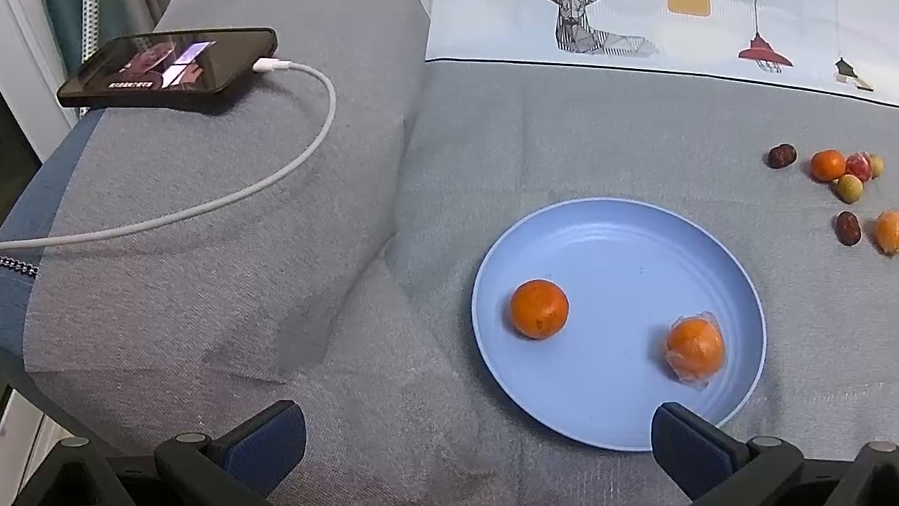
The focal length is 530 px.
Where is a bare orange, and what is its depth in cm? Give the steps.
Pixel: (539, 307)
Opposite edges: (539, 279), (539, 339)
Size in the image = 339 - 279 = 60 px
Actual size ≈ 3.8 cm
Distance = focal length · actual size / size in the image = 530 · 3.8 / 60 = 33.6 cm
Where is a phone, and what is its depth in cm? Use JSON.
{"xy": [193, 71], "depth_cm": 27.2}
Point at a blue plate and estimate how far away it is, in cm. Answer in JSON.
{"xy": [631, 265], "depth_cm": 38.3}
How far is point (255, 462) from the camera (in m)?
0.107
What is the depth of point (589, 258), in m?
0.387
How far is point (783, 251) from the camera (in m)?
0.395
